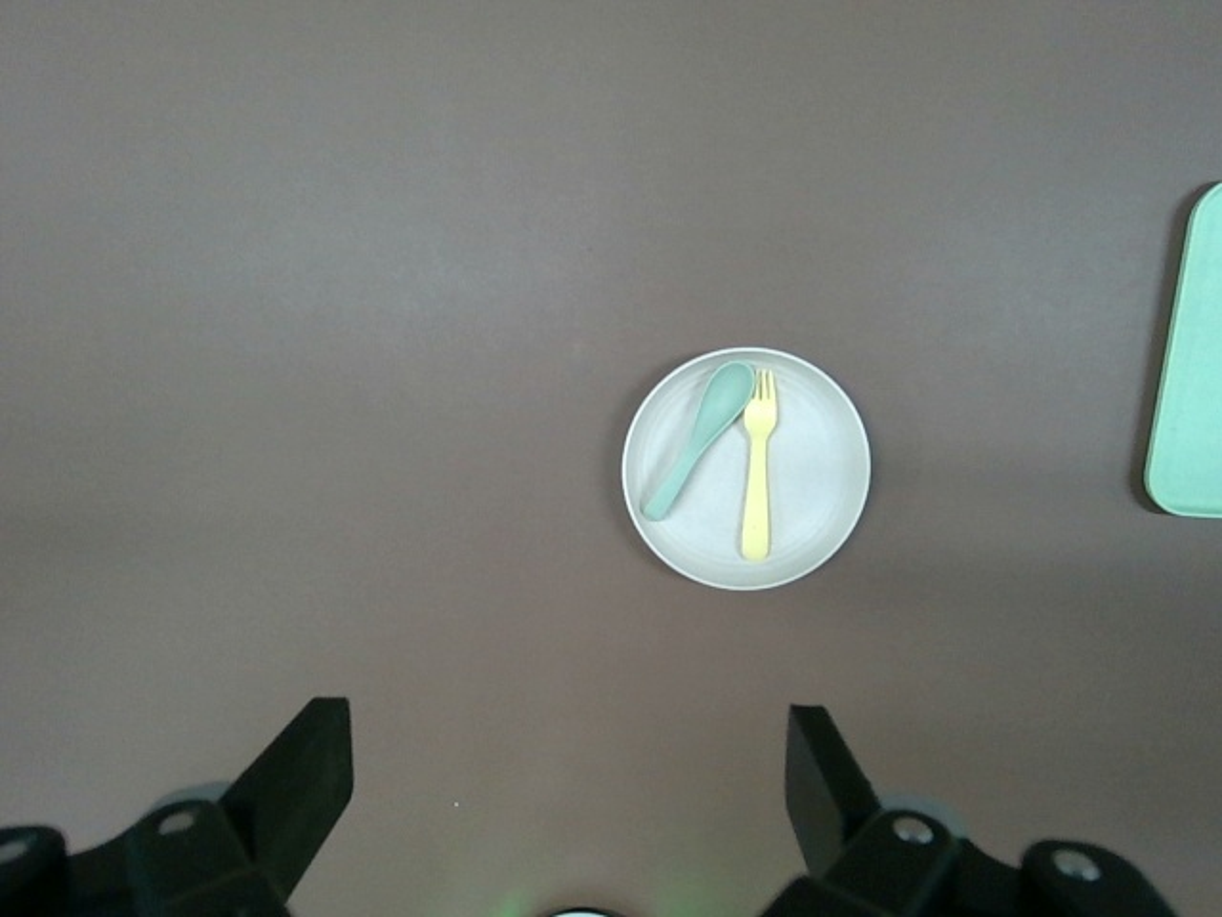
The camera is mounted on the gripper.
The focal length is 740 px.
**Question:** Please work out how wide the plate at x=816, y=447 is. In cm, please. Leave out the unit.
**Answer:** 20.4

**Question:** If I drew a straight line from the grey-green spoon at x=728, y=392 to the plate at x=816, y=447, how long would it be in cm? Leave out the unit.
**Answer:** 8.9

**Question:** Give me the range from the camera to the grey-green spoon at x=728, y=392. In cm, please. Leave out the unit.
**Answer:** 60.1

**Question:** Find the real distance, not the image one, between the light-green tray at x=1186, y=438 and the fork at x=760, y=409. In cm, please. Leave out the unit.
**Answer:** 34.6

